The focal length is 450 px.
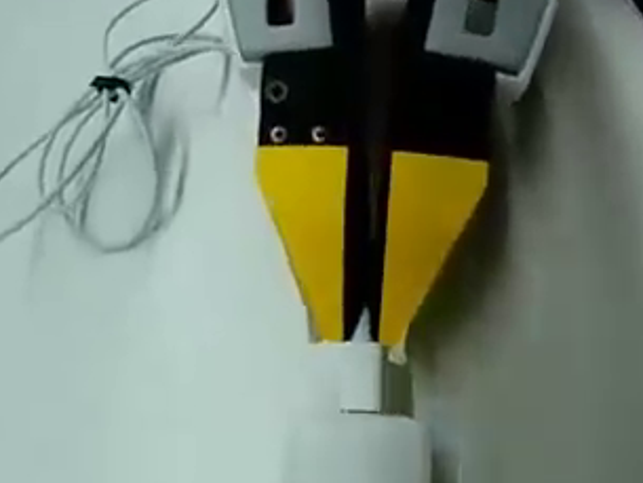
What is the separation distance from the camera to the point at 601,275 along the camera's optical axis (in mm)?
137

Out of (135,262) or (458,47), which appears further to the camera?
(135,262)

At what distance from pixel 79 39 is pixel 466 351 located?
0.254 metres

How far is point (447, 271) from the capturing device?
141 mm

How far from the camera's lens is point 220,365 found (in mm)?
135

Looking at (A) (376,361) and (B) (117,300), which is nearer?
(A) (376,361)

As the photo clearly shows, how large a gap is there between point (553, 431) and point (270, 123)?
123 millimetres

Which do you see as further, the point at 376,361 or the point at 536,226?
the point at 536,226

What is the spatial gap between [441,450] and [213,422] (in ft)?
0.235

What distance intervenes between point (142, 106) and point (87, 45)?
78mm

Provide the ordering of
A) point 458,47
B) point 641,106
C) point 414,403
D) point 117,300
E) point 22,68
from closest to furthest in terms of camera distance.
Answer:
point 458,47, point 414,403, point 117,300, point 641,106, point 22,68

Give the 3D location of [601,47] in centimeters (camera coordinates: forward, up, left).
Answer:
(18.2, 11.1, -13.8)

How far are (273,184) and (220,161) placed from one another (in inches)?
2.45

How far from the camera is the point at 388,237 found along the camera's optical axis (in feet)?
0.351

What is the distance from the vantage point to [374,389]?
109 millimetres

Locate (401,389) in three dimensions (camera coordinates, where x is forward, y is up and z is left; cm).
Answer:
(12.2, -4.2, -2.3)

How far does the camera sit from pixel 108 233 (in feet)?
0.517

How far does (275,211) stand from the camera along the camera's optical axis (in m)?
0.111

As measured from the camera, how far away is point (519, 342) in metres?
0.130

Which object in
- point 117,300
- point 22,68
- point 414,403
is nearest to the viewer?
point 414,403

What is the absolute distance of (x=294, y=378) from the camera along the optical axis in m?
0.131

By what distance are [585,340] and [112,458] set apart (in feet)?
0.545

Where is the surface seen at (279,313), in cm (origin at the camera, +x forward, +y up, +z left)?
(14.0, -2.3, 1.3)
